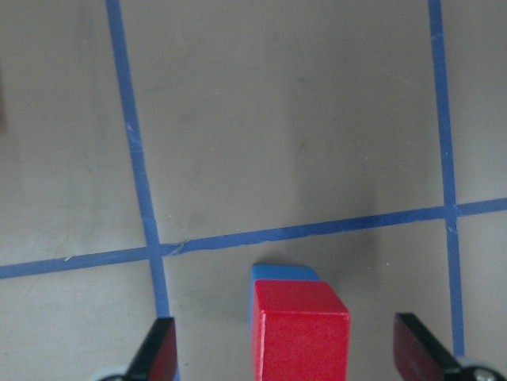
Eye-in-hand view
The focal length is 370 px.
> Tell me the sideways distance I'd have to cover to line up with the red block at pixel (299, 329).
right 1.2 centimeters
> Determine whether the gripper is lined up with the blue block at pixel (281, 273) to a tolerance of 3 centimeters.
yes
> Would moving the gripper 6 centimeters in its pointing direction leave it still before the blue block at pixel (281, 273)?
yes
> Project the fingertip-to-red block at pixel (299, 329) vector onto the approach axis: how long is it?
3.4 centimeters
